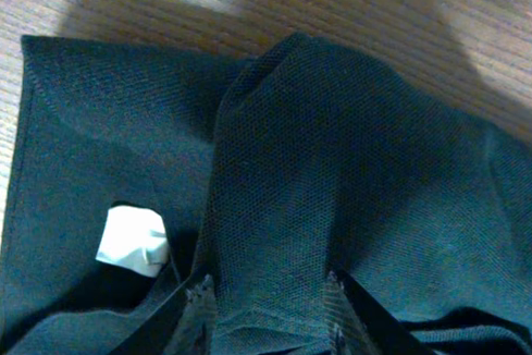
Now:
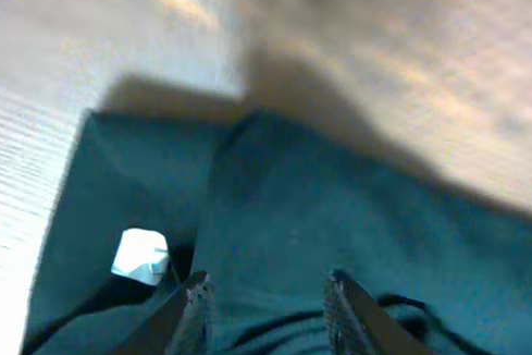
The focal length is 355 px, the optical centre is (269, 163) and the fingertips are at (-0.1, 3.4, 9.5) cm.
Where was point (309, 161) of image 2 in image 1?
[376, 117]
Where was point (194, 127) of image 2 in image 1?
[195, 61]
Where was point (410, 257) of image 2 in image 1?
[517, 265]
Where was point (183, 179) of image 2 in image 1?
[182, 138]
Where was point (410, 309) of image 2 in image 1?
[500, 330]
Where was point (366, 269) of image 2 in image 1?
[449, 279]
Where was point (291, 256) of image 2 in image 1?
[336, 261]
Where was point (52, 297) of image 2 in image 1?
[25, 284]
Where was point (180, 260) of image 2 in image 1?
[180, 252]
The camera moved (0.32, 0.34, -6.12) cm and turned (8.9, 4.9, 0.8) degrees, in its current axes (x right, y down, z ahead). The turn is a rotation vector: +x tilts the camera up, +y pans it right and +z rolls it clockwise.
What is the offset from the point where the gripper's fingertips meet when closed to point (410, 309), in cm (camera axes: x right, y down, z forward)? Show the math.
In image 1: (500, 330)
Lens distortion: small
Without the rotation = (500, 330) rotated by (-8.9, -4.9, -0.8) degrees = (479, 389)
Parallax in y = 389 - 309 = 80 px
Pixels from centre = 389 - 163 = 226 px
Depth = (focal length · move down - pixels from centre · move ahead) / parallax = (355 · 0.34 - 226 · (-6.12)) / 80 = (120.7 - (-1383.12)) / 80 = 1503.82 / 80 = 18.8 cm
Right of the camera = (x - centre x) · depth / focal length = (410 - 269) · 18.8 / 355 = 7.5 cm
Down from the camera = (y - centre y) · depth / focal length = (309 - 163) · 18.8 / 355 = 7.7 cm
From the fingertips = (right, down, depth) - fingertips = (7.5, 7.7, 18.8) - (-0.1, 3.4, 9.5) = (7.6, 4.3, 9.3) cm
Between the fingers? no
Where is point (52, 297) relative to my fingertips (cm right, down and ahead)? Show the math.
In image 1: (25, 284)
Lens distortion: small
Without the rotation = (25, 284) rotated by (-8.9, -4.9, -0.8) degrees = (-41, 365)
Parallax in x = -41 - 52 = -93 px
Pixels from centre = -41 - 269 = -310 px
Depth = (focal length · move right - pixels from centre · move ahead) / parallax = (355 · 0.32 - (-310) · (-6.12)) / (-93) = (113.6 - 1897.2) / (-93) = -1783.6 / (-93) = 19.2 cm
Right of the camera ≈ -11.9 cm
Down from the camera ≈ 7.3 cm
From the fingertips = (right, down, depth) - fingertips = (-11.9, 7.3, 19.2) - (-0.1, 3.4, 9.5) = (-11.8, 3.9, 9.7) cm
Between the fingers? no
